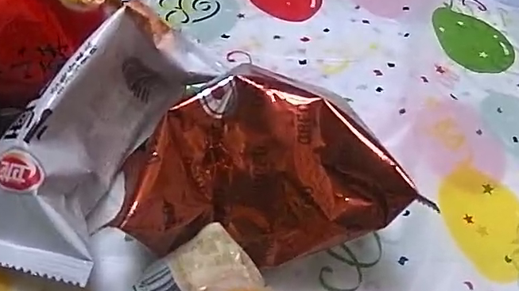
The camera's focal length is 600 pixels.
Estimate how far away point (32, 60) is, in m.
0.19
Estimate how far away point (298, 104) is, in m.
0.16
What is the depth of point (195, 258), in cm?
16.1
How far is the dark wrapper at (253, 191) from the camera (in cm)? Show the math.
Physical span ≈ 5.7 cm
Edge pixels: (176, 104), (308, 253)
Span in pixels = √((308 − 176)² + (253 − 104)²) = 199 px
Distance = focal length × physical span ÷ span in pixels = 600 × 5.7 ÷ 199 = 17.2 cm
